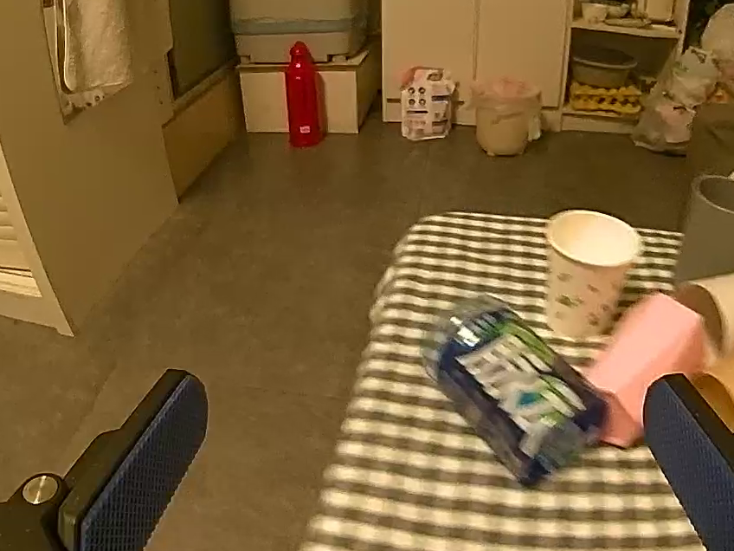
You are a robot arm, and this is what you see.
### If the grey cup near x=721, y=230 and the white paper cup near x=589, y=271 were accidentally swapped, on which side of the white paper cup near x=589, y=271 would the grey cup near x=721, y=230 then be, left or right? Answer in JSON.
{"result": "left"}

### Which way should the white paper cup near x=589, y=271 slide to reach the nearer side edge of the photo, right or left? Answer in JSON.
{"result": "right"}

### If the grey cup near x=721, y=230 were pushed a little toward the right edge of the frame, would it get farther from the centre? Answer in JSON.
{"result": "yes"}

